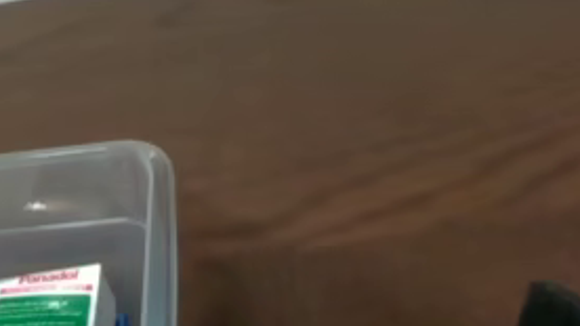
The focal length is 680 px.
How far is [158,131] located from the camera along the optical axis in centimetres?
40.9

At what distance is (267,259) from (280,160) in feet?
0.236

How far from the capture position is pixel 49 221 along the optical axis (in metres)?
0.258

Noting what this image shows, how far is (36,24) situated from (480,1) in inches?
13.66

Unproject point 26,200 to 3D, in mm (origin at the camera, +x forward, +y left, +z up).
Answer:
(253, 101, -15)

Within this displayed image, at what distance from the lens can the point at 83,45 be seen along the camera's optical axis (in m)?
0.503

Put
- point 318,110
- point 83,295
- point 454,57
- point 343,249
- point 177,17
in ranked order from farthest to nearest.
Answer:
point 177,17
point 454,57
point 318,110
point 343,249
point 83,295

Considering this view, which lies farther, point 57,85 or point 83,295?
point 57,85

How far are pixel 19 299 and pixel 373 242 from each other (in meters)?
0.162

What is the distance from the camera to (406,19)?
0.489m

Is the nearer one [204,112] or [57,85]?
[204,112]

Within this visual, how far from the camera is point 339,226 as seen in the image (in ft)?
1.112

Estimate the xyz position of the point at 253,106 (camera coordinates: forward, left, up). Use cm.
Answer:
(42.2, 2.3, 3.5)

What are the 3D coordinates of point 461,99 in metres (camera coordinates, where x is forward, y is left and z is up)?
(0.412, -0.096, 0.038)

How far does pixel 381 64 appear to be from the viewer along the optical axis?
447 mm

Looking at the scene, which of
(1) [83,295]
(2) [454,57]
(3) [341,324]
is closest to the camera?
(1) [83,295]

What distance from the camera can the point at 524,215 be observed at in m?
0.337

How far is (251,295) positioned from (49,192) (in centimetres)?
10.3

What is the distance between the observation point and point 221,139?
397 millimetres

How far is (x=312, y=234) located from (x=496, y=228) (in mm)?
83

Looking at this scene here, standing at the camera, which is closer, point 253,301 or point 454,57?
point 253,301

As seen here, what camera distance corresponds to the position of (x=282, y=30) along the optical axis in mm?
494

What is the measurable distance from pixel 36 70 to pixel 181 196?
0.194 m
